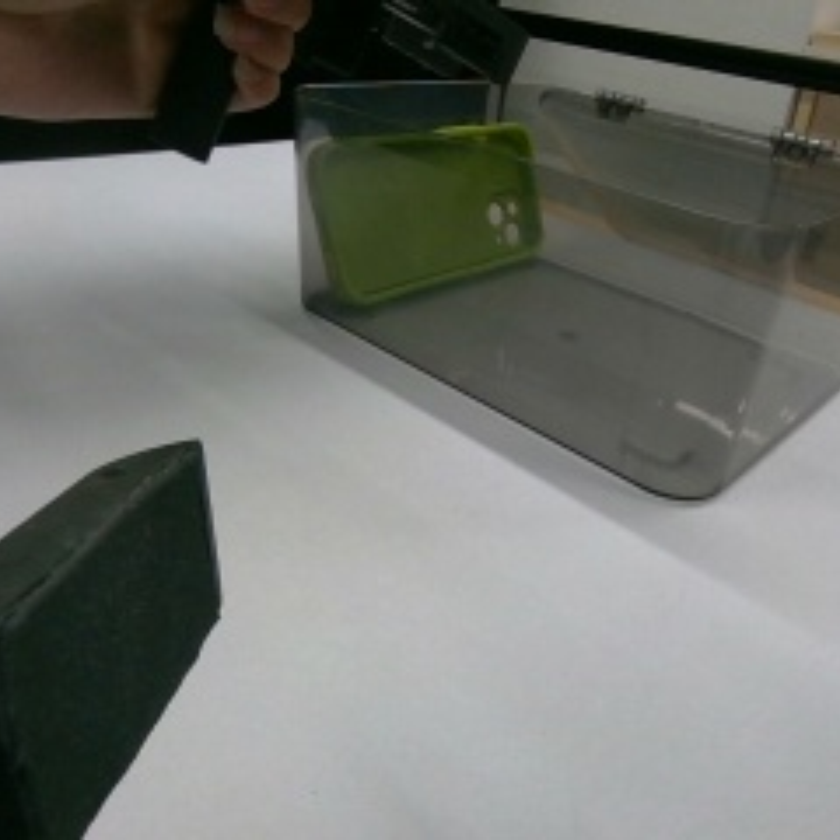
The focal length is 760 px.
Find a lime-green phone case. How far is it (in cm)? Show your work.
Pixel: (425, 197)
Opposite edges: (415, 135), (435, 284)
Span in the image = sqrt((435 - 415)^2 + (284 - 135)^2) = 150 px
True span ≈ 5.5 cm
Depth = focal length * true span / span in the image = 760 * 5.5 / 150 = 27.9 cm
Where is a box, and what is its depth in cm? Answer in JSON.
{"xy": [631, 264], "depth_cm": 23.6}
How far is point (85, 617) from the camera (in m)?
0.07
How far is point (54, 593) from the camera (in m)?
0.06
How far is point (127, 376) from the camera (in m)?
0.29
